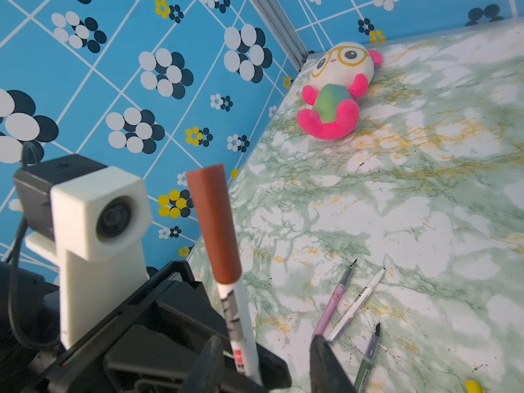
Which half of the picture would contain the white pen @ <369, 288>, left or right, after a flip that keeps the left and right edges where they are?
right

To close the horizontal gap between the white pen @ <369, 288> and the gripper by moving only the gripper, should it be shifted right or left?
right

